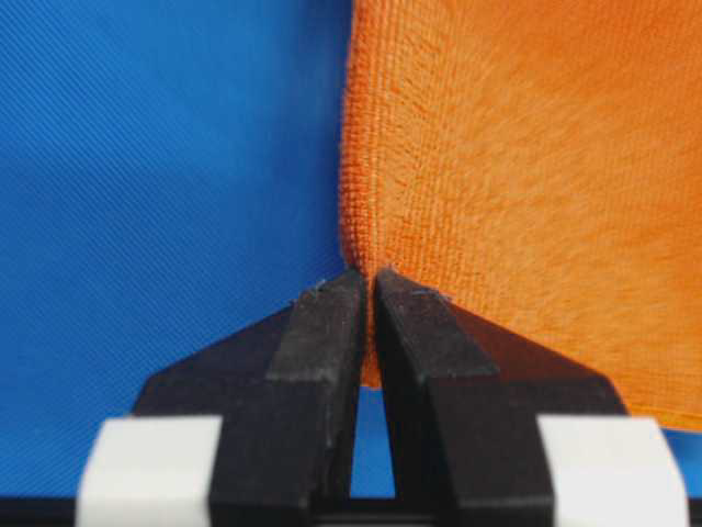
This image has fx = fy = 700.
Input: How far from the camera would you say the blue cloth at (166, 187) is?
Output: 183 mm
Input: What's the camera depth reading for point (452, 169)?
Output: 183 mm
